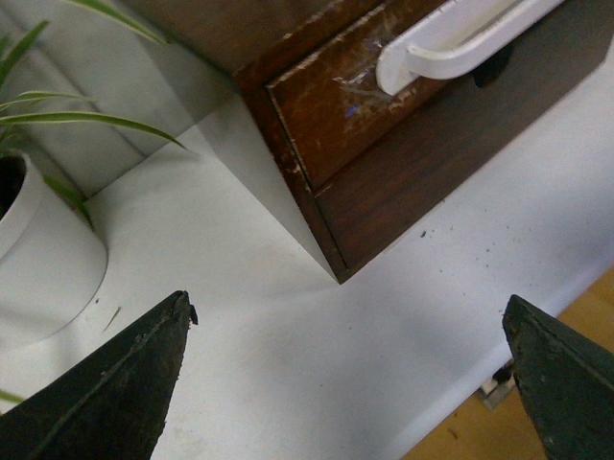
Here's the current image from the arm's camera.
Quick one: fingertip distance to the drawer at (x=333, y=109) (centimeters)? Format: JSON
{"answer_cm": 13.9}
